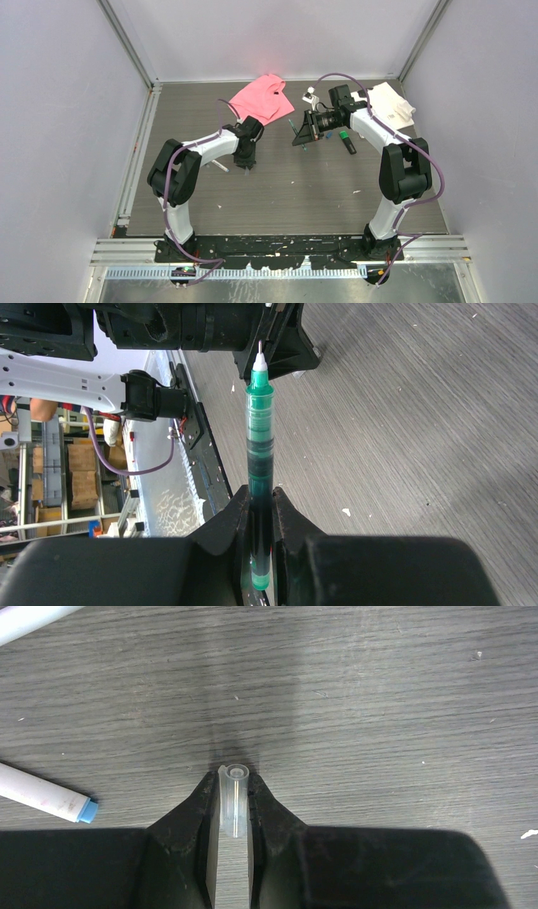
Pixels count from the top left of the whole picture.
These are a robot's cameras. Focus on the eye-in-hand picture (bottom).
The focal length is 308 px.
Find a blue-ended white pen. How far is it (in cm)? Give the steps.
Pixel: (6, 787)
Opposite edges: (7, 798), (18, 770)
Size in pixels = sqrt((18 - 7)**2 + (798 - 770)**2) = 30 px
Real size ~ 1.3 cm
Distance = focal length * real size / size in pixels = 308 * 1.3 / 30 = 13.3 cm
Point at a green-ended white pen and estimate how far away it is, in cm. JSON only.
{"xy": [35, 611], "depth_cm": 10.0}
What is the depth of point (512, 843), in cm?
18.3
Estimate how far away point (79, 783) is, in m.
0.15
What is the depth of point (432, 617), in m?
0.11
